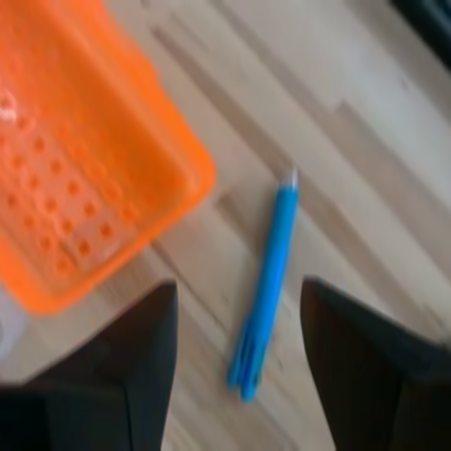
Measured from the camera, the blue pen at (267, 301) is 24.5 cm away.
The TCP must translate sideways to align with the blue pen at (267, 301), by 3.1 cm right.
